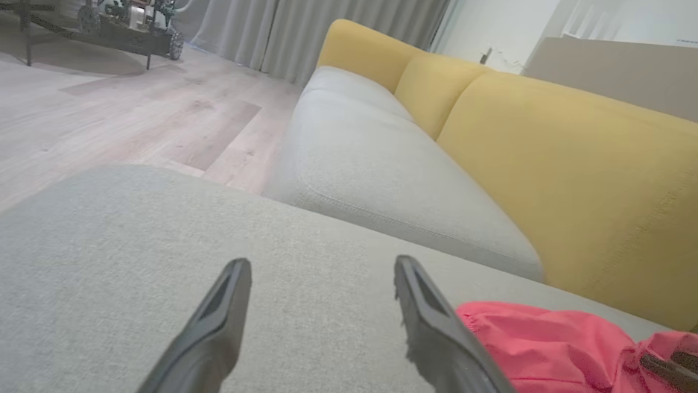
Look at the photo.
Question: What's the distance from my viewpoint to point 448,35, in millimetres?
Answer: 2988 millimetres

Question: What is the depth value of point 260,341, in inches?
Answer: 9.9 inches

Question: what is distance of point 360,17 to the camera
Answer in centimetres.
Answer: 328.9 centimetres

